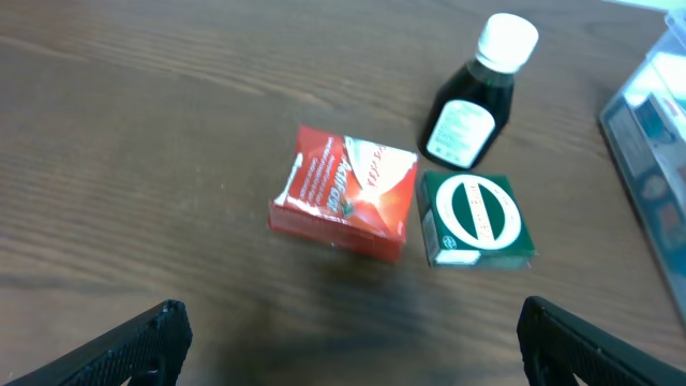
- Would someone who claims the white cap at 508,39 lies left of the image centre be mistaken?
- yes
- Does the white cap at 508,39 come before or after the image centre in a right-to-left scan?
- before
